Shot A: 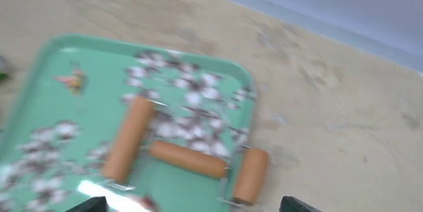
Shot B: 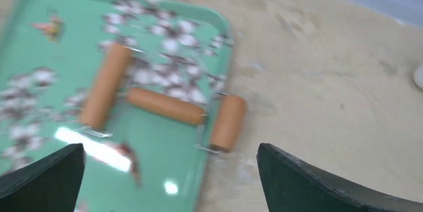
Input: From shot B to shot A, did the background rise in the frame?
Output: no
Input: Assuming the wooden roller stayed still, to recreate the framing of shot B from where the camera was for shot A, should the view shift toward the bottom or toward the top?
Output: toward the bottom
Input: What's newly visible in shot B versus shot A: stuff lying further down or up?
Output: down
